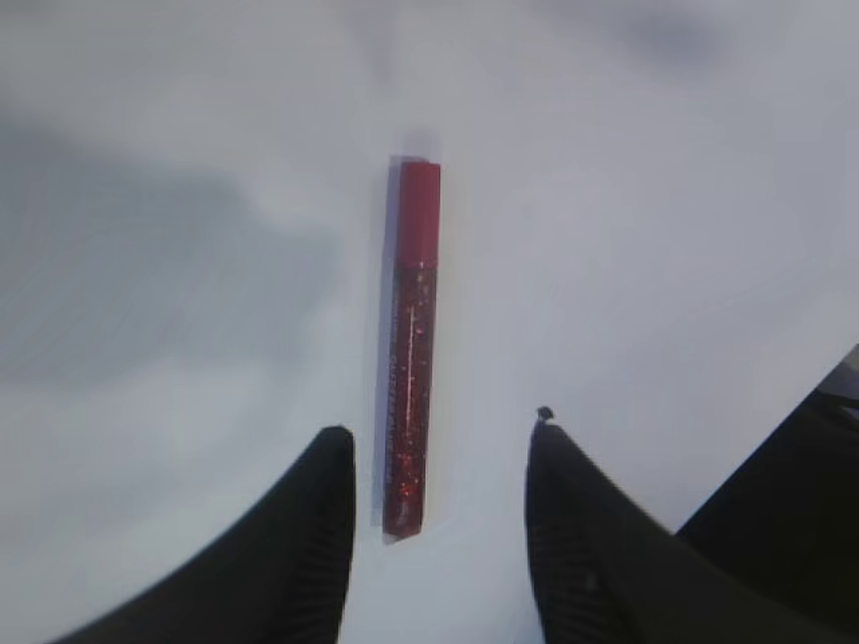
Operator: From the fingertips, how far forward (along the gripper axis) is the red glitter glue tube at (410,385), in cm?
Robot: 9.0cm ahead.
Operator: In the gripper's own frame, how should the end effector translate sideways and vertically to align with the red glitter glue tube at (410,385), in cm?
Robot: It's 1.0cm to the left and 3.0cm down.
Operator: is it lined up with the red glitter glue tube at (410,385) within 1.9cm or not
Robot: No.
